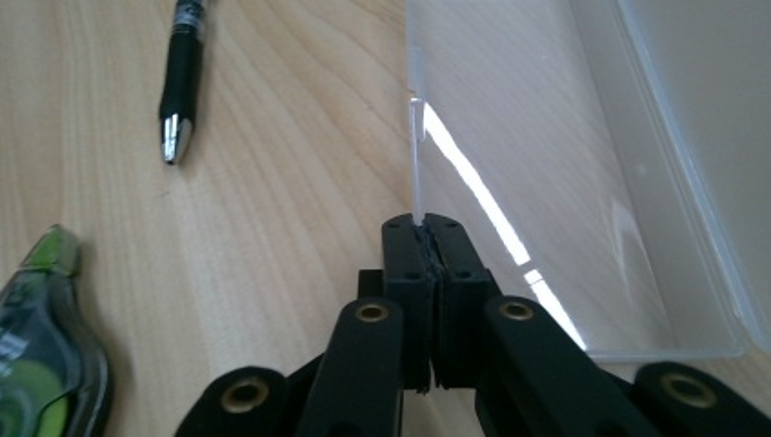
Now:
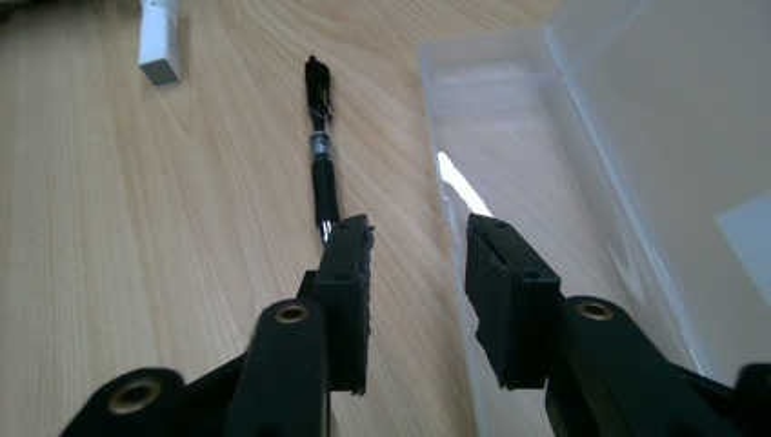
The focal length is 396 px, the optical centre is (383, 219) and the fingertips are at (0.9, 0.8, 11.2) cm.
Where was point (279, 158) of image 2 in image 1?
[138, 33]
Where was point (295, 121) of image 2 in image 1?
out of view
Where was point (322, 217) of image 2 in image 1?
[170, 106]
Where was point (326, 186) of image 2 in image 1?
[183, 68]
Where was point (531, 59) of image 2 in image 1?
out of view
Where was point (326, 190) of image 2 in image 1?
[182, 73]
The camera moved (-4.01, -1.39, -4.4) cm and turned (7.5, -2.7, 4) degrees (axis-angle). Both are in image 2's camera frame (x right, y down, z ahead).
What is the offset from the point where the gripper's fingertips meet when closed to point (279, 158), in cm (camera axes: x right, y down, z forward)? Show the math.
Same point in image 1: (138, 33)
Lens distortion: small
With the camera's turn undone = (138, 33) rotated by (-7.5, 2.7, -4) degrees = (164, 112)
Disparity in x = 164 - 279 = -115 px
Pixels from centre = 164 - 383 = -219 px
Depth = (focal length * move right - pixels from centre * move ahead) / disparity = (396 * (-4.01) - (-219) * (-4.4)) / (-115) = (-1587.96 - 963.6) / (-115) = -2551.56 / (-115) = 22.2 cm
Right of the camera = (x - centre x) * depth / focal length = (279 - 383) * 22.2 / 396 = -5.8 cm
Down from the camera = (y - centre y) * depth / focal length = (158 - 219) * 22.2 / 396 = -3.4 cm
Offset = (right, down, depth) - fingertips = (-5.8, -3.4, 22.2) - (0.9, 0.8, 11.2) = (-6.7, -4.2, 11.0) cm
If I closed now, would that point be between the fingertips? no
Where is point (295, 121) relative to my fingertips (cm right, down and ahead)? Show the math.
Same point in image 1: out of view, so can't triangulate
Depth ~ 23.4 cm
Right of the camera = (x - centre x) * depth / focal length = (295 - 383) * 23.4 / 396 = -5.2 cm
Down from the camera = (y - centre y) * depth / focal length = (121 - 219) * 23.4 / 396 = -5.8 cm
Offset = (right, down, depth) - fingertips = (-5.2, -5.8, 23.4) - (0.9, 0.8, 11.2) = (-6.1, -6.6, 12.2) cm
If I closed now, would that point be between the fingertips? no
